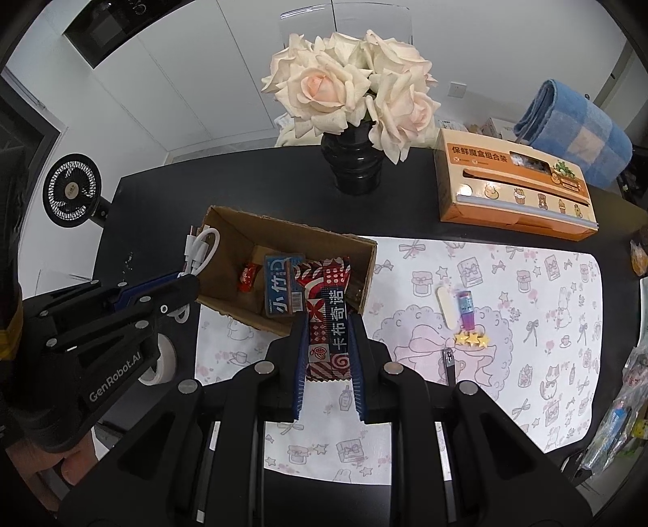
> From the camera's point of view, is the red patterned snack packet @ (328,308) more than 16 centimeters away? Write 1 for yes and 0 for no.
0
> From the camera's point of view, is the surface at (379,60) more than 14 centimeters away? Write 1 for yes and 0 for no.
1
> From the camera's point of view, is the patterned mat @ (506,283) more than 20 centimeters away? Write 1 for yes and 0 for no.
1
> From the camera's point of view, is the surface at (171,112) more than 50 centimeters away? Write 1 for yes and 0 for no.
1
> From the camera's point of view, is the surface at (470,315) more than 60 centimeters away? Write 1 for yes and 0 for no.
0
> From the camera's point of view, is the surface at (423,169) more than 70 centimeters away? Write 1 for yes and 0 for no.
0
